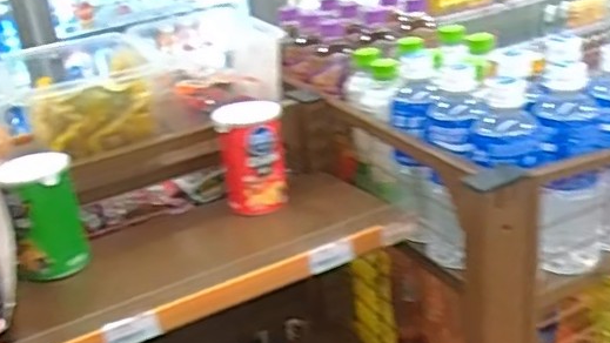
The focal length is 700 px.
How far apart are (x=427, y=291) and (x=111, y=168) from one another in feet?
1.533

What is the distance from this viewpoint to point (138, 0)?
2.378 meters

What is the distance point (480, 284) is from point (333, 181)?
280mm

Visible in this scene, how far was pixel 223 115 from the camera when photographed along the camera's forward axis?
0.814 m

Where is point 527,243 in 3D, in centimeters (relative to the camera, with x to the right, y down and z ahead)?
(20.3, 6.6, 64.4)

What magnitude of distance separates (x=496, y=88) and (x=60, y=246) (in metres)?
0.469

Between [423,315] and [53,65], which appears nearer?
[423,315]

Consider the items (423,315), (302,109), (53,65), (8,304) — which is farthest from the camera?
(53,65)

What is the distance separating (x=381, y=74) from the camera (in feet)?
2.772

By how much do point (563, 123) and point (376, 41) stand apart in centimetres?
36.6

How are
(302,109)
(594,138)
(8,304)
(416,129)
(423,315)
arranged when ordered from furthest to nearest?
(423,315) > (302,109) > (416,129) > (594,138) > (8,304)

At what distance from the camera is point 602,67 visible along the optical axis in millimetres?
700

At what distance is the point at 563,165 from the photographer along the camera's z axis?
65.2cm

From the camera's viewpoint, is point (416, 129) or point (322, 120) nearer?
point (416, 129)

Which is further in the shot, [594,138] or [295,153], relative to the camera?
[295,153]

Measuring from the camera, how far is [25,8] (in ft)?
6.984

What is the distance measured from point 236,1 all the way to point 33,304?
6.111ft

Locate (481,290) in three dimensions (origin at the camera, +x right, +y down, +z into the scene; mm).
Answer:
(162, 110, 648)

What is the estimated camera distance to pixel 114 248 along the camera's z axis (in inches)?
31.74

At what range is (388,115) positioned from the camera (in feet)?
2.630

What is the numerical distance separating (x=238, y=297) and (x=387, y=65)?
34.4cm

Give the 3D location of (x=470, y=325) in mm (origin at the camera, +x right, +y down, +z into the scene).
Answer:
(156, 145, 662)

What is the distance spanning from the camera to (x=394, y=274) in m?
1.017
